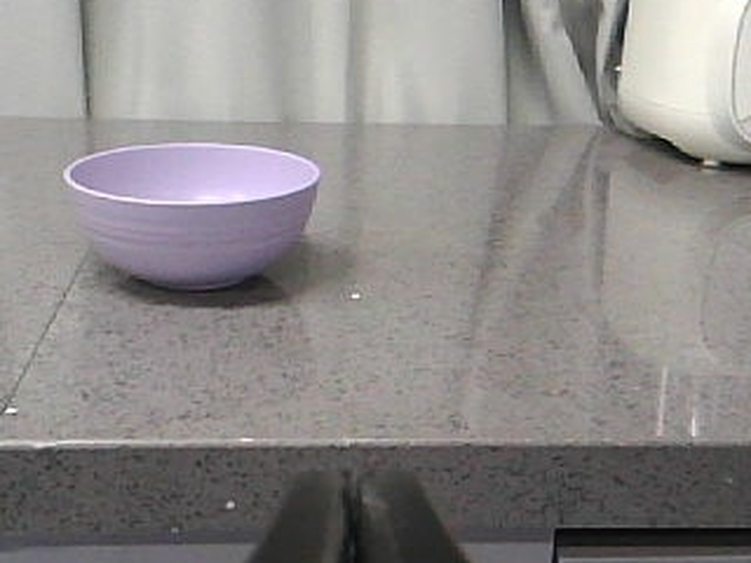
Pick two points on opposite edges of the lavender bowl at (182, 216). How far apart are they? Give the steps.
Physical size ≈ 11.6 cm
Opposite edges: (78, 216), (308, 216)
Size in the image = 308 − 78 = 230 px
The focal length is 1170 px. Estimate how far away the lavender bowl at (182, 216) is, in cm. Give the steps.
Depth = focal length × physical size ÷ size in the image = 1170 × 11.6 ÷ 230 = 59.0 cm
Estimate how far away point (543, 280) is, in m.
0.653
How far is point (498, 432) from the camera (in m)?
0.468
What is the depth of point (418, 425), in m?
0.471
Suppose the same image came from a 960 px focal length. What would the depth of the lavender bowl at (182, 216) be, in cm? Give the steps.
Depth = focal length × physical size ÷ size in the image = 960 × 11.6 ÷ 230 = 48.4 cm
